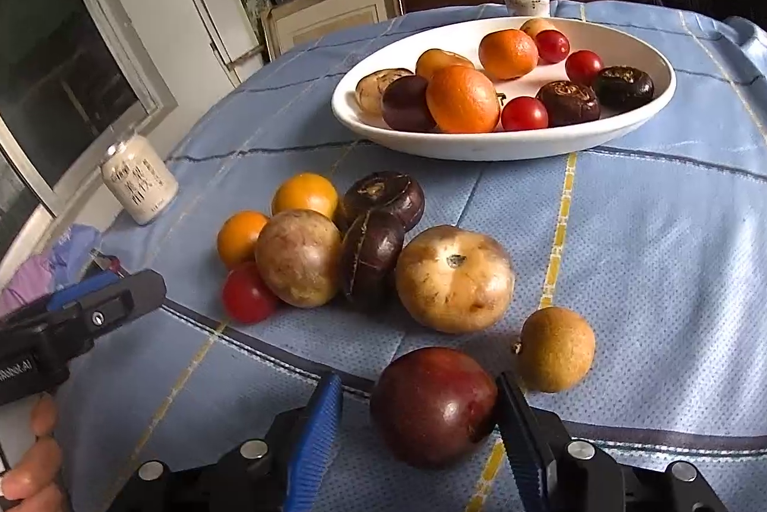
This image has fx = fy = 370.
**From the camera's view, the space between the tomato located at (248,294) and the pale brown fruit located at (454,279) lies on which side of the pale brown fruit located at (454,279), right or left?**
left

**If I want to set a napkin beside the dark red plum on the side facing the tomato located at (248,294), which side of the dark red plum is that in the image, right or left?**
left

**If the photo were a map with north at the top, would the dark red plum be north of the tomato located at (248,294)?**
no

**If this shot were displayed unmirrored, unlike a selfie preview, is the small tan fruit located at (555,350) on the left or right of the dark red plum?**
right

**Starting from the centre of the picture, which direction leads away from the small tan fruit located at (555,350), right or left?**
left

**For a grab at the centre of this view, which way would the grab be too far relative to the white bowl located at (625,123), right or left?**
left

